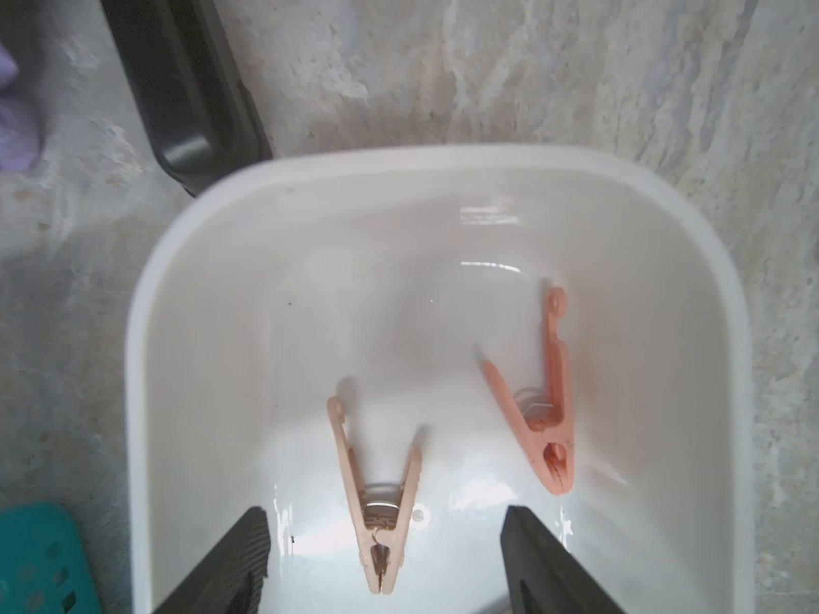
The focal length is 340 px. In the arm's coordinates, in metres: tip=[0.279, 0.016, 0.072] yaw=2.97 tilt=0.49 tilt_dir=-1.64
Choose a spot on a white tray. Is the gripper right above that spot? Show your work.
White tray: pixel (137, 371)
Where the gripper would land: (393, 449)
Error right in the image ≈ -0.067 m
Error up in the image ≈ 0.039 m
Image right, in the arm's axes = (cos(yaw), sin(yaw)) = (cos(2.97), sin(2.97)) = (-0.985, 0.171)
Image up, in the arm's axes = (-sin(yaw), cos(yaw)) = (-0.171, -0.985)
Move = error right × image right + error up × image up = -0.067 × (-0.985, 0.171) + 0.039 × (-0.171, -0.985) = (0.059, -0.050) m
Target = tip + move = (0.279, 0.016) + (0.059, -0.050) = (0.338, -0.034) m
Length of the move = √(0.059² + (-0.050)²) = 0.077 m
Lined up (within 0.02 m)? 0.077 ≥ 0.02, so no
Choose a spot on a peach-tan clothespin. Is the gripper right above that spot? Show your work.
Peach-tan clothespin: pixel (381, 535)
Where the gripper would land: (393, 449)
Error right in the image ≈ -0.005 m
Error up in the image ≈ -0.033 m
Image right, in the arm's axes = (cos(yaw), sin(yaw)) = (cos(2.97), sin(2.97)) = (-0.985, 0.171)
Image up, in the arm's axes = (-sin(yaw), cos(yaw)) = (-0.171, -0.985)
Move = error right × image right + error up × image up = -0.005 × (-0.985, 0.171) + (-0.033) × (-0.171, -0.985) = (0.011, 0.032) m
Target = tip + move = (0.279, 0.016) + (0.011, 0.032) = (0.290, 0.048) m
Length of the move = √(0.011² + 0.032²) = 0.034 m
Lined up (within 0.02 m)? 0.034 ≥ 0.02, so no
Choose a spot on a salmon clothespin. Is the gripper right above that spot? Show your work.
Salmon clothespin: pixel (546, 420)
Where the gripper would land: (393, 449)
Error right in the image ≈ 0.066 m
Error up in the image ≈ 0.014 m
Image right, in the arm's axes = (cos(yaw), sin(yaw)) = (cos(2.97), sin(2.97)) = (-0.985, 0.171)
Image up, in the arm's axes = (-sin(yaw), cos(yaw)) = (-0.171, -0.985)
Move = error right × image right + error up × image up = 0.066 × (-0.985, 0.171) + 0.014 × (-0.171, -0.985) = (-0.067, -0.003) m
Target = tip + move = (0.279, 0.016) + (-0.067, -0.003) = (0.212, 0.013) m
Length of the move = √((-0.067)² + (-0.003)²) = 0.067 m
Lined up (within 0.02 m)? 0.067 ≥ 0.02, so no
